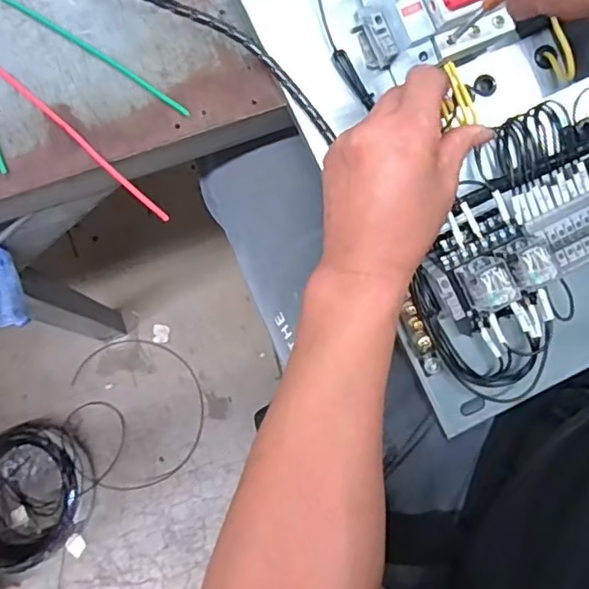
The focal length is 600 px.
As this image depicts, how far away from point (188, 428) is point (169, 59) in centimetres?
68.7

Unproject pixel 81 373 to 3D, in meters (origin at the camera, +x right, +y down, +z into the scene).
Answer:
(-0.348, 0.125, 0.989)

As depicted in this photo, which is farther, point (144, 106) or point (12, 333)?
point (12, 333)

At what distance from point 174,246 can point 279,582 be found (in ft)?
2.662

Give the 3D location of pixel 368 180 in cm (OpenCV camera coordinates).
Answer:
(4.4, -6.9, 35.2)

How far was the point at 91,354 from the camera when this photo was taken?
100.1cm

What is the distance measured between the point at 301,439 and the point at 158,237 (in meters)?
0.785

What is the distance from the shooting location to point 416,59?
1.246ft

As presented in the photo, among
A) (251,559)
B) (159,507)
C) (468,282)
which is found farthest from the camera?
(159,507)

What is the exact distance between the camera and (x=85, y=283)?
40.78 inches

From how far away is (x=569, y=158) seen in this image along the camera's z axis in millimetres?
401

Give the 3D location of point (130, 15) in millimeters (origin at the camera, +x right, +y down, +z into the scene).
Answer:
(-126, -215, 435)

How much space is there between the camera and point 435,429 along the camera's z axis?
44.9 centimetres

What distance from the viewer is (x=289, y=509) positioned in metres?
0.319

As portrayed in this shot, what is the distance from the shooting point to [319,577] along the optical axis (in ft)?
0.995

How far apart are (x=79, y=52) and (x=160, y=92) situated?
2.85 inches

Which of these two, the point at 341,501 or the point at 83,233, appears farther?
the point at 83,233

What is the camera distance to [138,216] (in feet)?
3.436

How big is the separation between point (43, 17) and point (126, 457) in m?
0.718

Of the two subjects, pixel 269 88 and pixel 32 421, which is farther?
pixel 32 421

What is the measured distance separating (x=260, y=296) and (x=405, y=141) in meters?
0.217

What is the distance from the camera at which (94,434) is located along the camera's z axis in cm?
97.9

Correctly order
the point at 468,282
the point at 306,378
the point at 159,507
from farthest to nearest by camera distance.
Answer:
1. the point at 159,507
2. the point at 468,282
3. the point at 306,378
